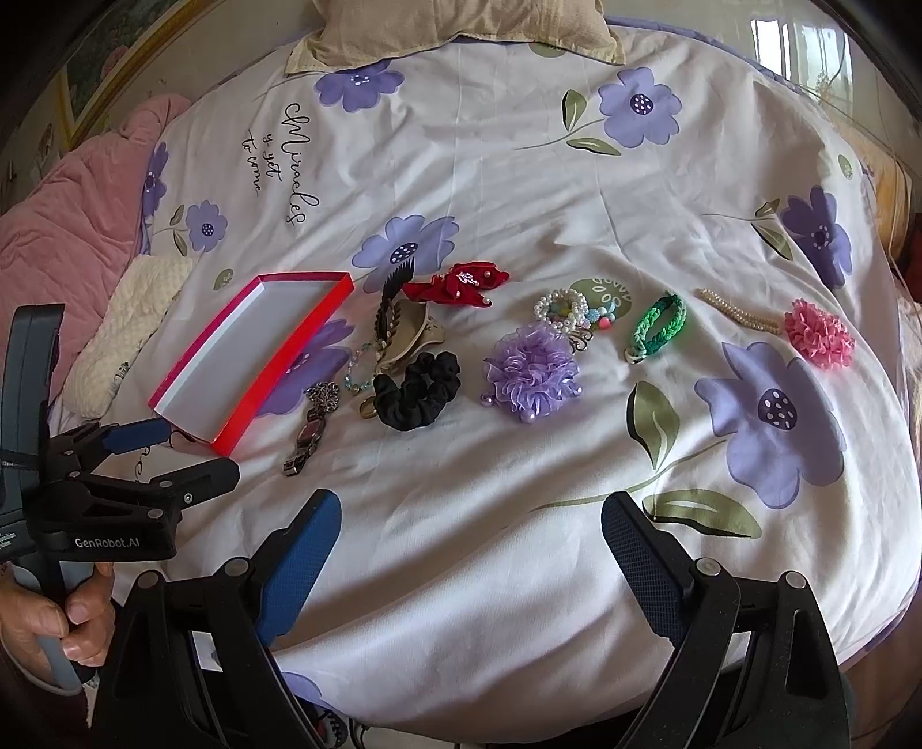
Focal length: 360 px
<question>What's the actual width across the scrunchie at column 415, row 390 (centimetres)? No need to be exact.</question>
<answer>Best guess: 8 centimetres.</answer>
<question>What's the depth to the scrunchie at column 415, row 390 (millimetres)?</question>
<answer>It's about 286 millimetres away.</answer>
